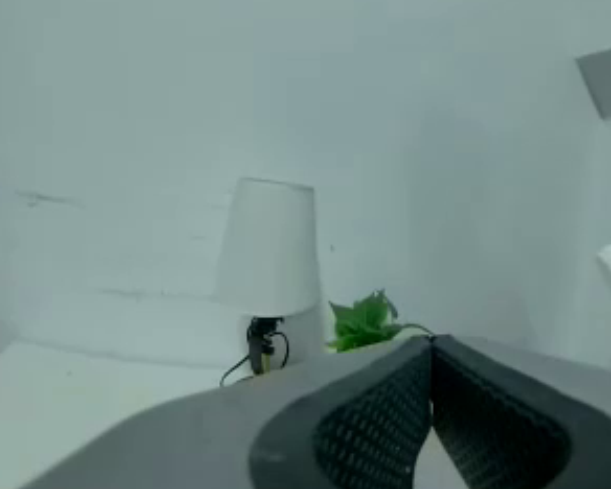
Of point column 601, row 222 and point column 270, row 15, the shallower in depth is point column 270, row 15.
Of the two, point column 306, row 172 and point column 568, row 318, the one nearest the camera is point column 306, row 172.
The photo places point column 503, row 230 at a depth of 686 millimeters.
